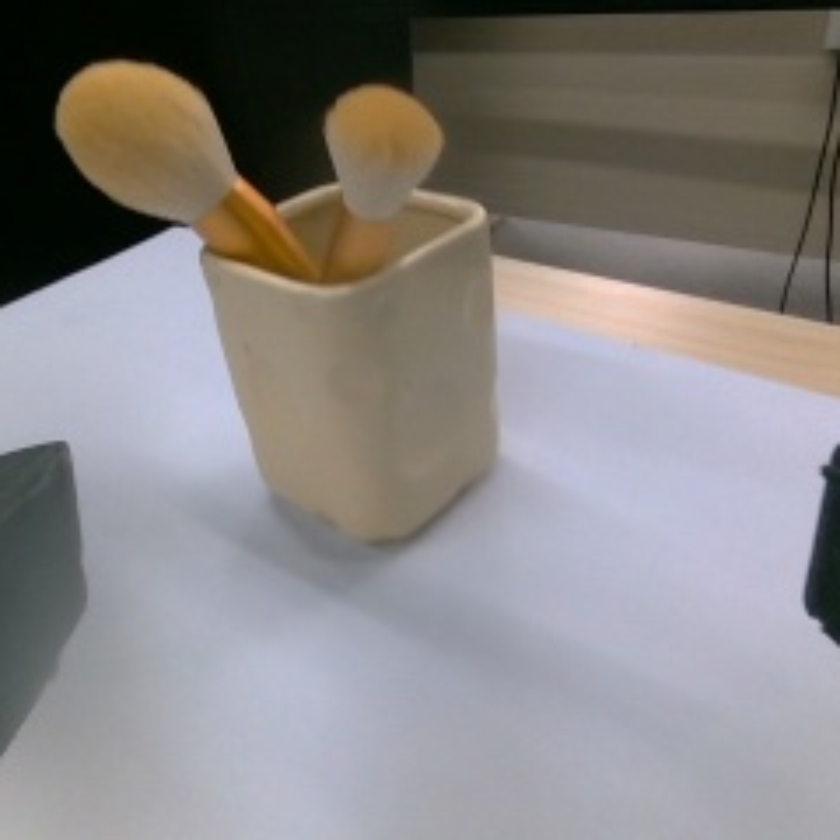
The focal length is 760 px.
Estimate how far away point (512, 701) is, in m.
0.227
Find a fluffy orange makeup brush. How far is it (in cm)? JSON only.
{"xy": [383, 131], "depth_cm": 18.4}
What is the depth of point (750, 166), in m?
1.295
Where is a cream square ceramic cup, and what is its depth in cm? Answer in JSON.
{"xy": [362, 358], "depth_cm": 23.4}
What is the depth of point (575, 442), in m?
0.321
